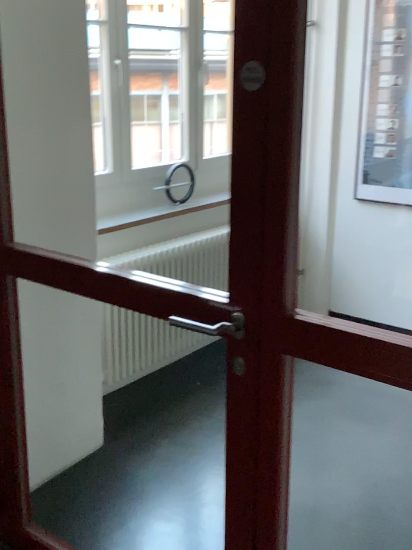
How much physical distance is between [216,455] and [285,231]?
1.75 meters

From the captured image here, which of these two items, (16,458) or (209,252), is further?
(209,252)

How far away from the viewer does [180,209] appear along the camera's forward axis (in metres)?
3.98

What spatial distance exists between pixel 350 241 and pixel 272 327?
2961mm

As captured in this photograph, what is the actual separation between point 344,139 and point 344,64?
17.6 inches

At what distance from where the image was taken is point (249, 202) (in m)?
1.47

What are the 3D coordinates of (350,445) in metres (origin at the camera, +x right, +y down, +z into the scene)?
(0.64, 0.75, 3.11)

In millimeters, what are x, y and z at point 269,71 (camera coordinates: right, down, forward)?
(130, -420, 1429)

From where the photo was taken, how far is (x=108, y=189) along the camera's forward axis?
3.53m

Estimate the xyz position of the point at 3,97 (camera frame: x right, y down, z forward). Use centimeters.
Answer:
(-67, -58, 229)

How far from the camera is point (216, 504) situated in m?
2.70

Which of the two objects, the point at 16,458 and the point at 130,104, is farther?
the point at 130,104

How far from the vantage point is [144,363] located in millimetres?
3570

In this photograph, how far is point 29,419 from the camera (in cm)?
273

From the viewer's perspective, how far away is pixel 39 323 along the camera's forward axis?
268 cm

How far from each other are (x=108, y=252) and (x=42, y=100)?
99cm

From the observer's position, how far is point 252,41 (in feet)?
4.72

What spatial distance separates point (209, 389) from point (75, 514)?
47.0 inches

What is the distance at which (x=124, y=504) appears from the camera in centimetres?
271

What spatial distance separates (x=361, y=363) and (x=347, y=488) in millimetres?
1517
